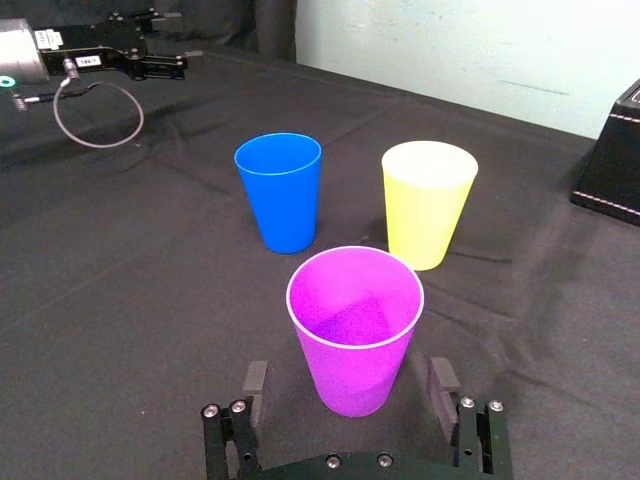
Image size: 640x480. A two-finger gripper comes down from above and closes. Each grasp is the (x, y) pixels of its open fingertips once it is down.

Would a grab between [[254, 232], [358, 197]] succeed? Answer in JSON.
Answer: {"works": false, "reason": "slips"}

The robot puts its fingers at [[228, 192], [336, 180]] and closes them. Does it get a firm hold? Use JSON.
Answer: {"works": true}

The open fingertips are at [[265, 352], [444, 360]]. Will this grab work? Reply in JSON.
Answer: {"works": true}

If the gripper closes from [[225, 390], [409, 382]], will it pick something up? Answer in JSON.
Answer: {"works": false, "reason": "slips"}

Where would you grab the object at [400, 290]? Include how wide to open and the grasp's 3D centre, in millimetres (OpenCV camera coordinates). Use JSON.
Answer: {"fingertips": [[271, 328], [438, 334]], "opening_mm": 85, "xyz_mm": [15, 43, 201]}

